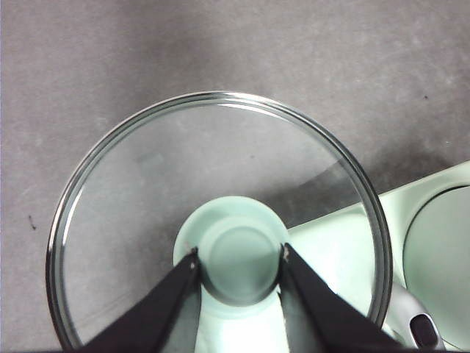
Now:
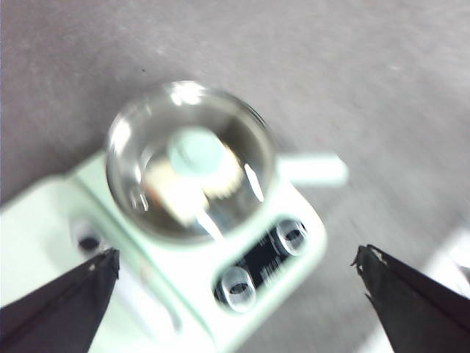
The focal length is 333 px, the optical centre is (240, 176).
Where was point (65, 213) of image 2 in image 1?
[367, 259]
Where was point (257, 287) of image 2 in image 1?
out of view
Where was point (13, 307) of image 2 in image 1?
on the gripper
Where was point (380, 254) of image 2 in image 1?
on the gripper
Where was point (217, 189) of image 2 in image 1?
out of view
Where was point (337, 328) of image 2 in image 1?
out of view
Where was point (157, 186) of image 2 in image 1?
out of view
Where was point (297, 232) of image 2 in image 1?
out of view
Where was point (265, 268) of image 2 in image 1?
out of view
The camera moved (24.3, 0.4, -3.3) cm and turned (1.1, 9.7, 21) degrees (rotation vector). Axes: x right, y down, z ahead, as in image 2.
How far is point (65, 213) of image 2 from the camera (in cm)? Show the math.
In image 1: (367, 259)
Lens distortion: small
Without the rotation = (367, 259) rotated by (-1.1, -9.7, -21) degrees = (328, 222)
Disparity in x = 328 − 65 = 263 px
Pixels from centre = 328 − 240 = 88 px
Depth = (focal length × move right − pixels from centre × move ahead) / disparity = (333 × 24.3 − 88 × (-3.3)) / 263 = (8091.9 − (-290.4)) / 263 = 8382.3 / 263 = 31.9 cm
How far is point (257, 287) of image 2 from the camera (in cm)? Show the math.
In image 1: out of view, so can't triangulate
Depth by eye ≈ 36.6 cm
